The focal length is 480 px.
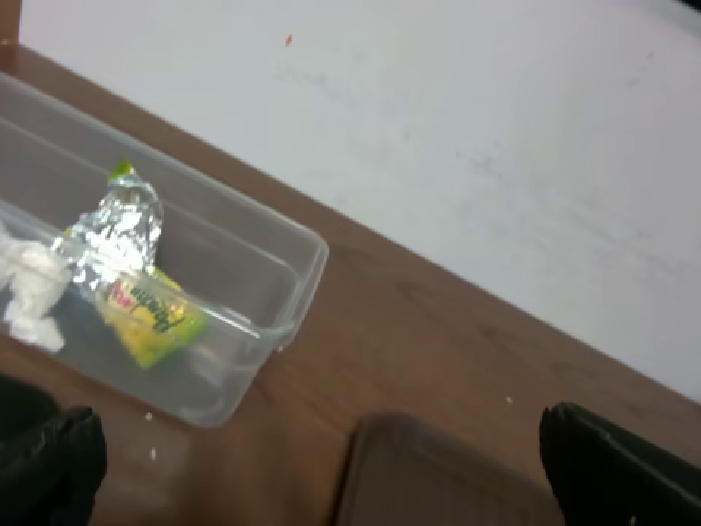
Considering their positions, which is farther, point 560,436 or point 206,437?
point 206,437

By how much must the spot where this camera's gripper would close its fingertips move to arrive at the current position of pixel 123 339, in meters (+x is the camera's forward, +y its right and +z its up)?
(0.164, -0.121, -0.009)

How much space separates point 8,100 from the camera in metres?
0.33

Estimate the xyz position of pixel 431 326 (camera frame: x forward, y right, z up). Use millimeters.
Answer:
(519, 86, -68)

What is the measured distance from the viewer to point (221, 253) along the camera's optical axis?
362 mm

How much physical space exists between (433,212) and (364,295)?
0.18 metres

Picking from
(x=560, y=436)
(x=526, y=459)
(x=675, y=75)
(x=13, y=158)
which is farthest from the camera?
(x=675, y=75)

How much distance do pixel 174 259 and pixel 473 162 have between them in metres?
0.38

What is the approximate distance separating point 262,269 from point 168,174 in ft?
0.32

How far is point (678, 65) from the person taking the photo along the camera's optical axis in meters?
0.52

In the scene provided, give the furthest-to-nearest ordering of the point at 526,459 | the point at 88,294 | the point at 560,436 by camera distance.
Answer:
the point at 526,459
the point at 88,294
the point at 560,436

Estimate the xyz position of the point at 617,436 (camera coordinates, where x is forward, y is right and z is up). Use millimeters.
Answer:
(79, 43, -28)

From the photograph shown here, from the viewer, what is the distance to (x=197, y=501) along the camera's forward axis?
0.26 meters

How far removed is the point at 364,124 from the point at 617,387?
0.45 metres

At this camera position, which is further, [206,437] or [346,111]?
[346,111]

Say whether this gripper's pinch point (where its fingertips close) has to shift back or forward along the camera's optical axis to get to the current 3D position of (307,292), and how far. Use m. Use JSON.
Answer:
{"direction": "forward", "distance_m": 0.197}

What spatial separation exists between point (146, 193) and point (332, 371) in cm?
20.1

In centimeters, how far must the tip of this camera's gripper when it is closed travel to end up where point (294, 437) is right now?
24.4

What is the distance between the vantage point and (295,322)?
0.855ft

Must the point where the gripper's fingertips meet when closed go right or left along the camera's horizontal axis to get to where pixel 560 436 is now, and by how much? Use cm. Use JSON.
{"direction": "right", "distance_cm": 4.7}

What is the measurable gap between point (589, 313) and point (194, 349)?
562mm

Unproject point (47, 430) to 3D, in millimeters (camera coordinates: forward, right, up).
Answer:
(75, -51, -28)

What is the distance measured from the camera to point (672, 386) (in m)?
0.68

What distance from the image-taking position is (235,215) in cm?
34.5

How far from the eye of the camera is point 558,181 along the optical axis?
22.85 inches

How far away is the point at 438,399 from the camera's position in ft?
1.40

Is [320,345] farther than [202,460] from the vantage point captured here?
Yes
